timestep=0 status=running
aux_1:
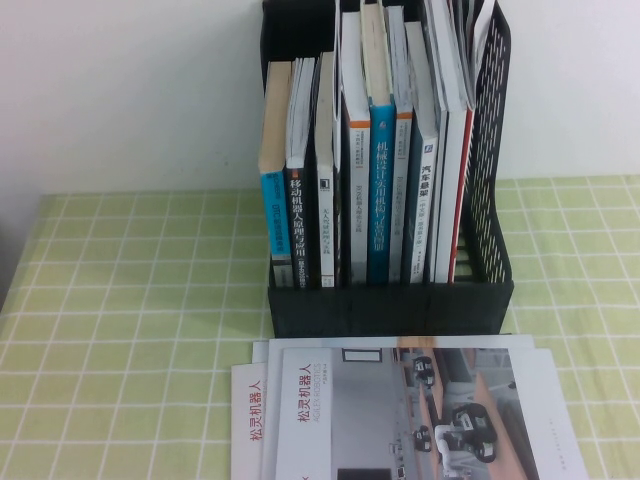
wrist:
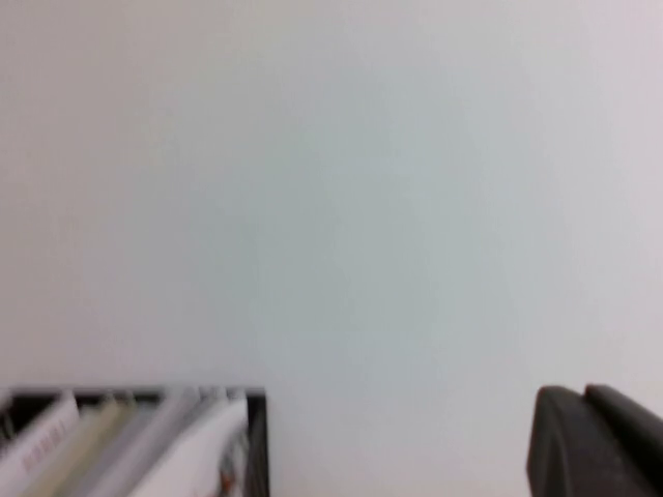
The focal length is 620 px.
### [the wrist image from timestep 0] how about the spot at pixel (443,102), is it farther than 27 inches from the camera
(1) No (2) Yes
(1)

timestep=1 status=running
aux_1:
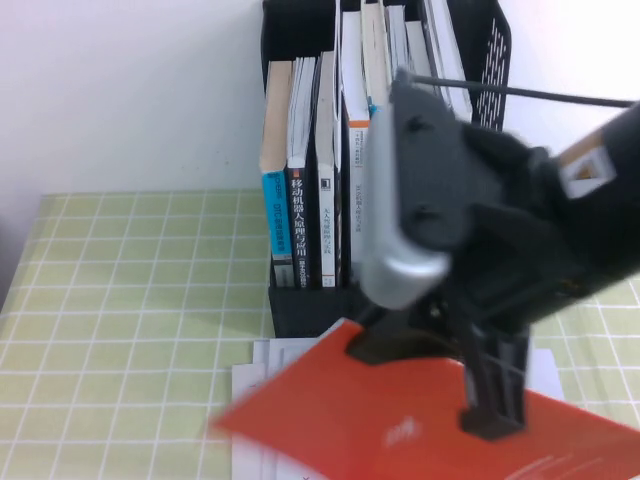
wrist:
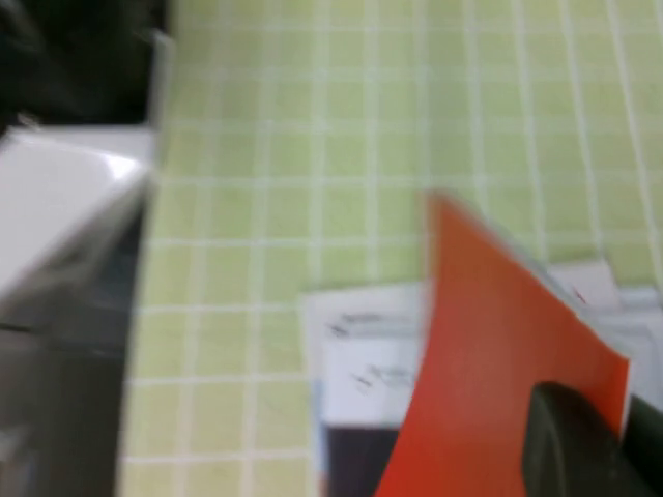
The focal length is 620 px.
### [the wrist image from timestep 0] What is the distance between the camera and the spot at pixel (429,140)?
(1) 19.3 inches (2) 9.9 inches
(1)

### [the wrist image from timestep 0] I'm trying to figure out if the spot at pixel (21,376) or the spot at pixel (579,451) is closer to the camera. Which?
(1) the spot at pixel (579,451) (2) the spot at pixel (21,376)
(1)

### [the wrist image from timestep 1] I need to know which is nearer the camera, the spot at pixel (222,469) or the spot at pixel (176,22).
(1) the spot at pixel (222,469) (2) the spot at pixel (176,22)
(1)

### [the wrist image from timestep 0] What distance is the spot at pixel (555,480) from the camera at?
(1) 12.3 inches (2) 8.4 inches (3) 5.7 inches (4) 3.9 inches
(4)

